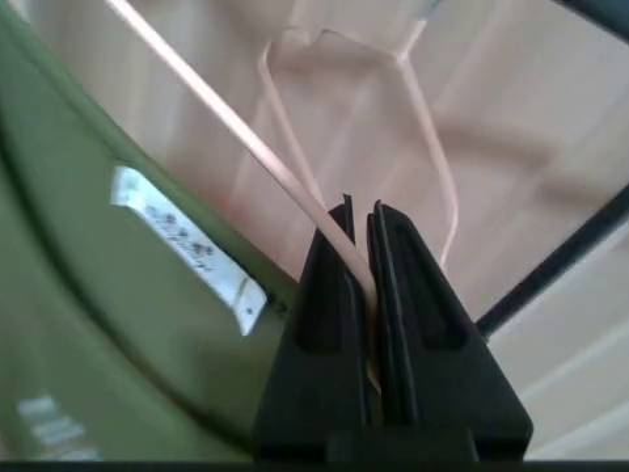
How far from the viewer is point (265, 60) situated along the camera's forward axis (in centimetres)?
46.6

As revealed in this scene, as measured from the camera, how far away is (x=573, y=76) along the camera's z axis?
18.70 inches

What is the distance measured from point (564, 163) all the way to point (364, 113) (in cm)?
29.4

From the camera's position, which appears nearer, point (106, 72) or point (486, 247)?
point (106, 72)

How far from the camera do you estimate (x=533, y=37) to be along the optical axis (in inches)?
17.11

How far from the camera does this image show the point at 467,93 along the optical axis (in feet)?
1.603

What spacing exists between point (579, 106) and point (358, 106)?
273 millimetres

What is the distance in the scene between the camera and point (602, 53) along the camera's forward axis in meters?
0.456

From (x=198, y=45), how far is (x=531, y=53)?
362mm

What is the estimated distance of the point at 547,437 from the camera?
927 millimetres

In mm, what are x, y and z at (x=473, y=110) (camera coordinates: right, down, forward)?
(192, -151, 505)

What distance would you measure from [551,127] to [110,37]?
0.532 meters

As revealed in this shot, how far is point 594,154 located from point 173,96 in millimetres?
561

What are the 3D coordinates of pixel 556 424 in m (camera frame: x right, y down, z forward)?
(0.524, 0.407, 0.895)

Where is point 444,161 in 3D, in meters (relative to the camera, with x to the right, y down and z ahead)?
(0.176, -0.099, 0.566)

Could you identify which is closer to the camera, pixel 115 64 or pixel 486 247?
pixel 115 64

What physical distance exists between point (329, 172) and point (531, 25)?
29.1 cm

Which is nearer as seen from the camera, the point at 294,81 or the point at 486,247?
the point at 294,81

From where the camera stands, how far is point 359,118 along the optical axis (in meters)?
0.530

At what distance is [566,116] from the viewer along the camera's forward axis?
1.696ft

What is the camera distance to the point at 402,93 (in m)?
0.502
